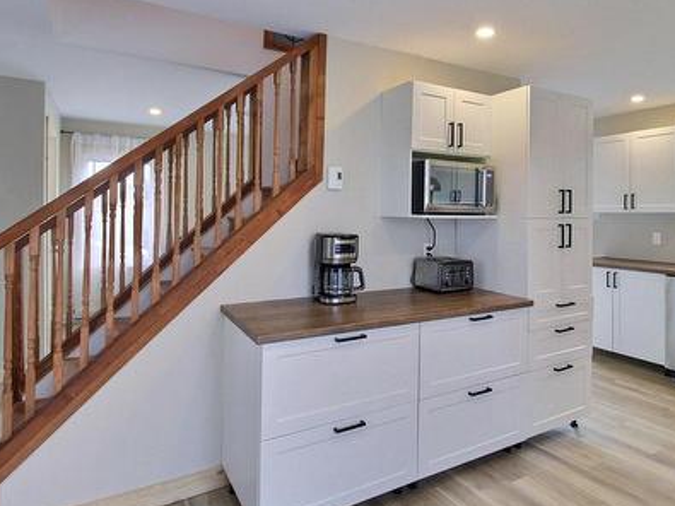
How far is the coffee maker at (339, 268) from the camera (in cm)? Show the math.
Endpoints: (339, 232), (339, 304)
True size ~ 39.0 cm
Size in the image = 304 - 232 = 72 px
Focal length ~ 470 px
Depth = focal length * true size / size in the image = 470 * 39.0 / 72 = 254.6 cm
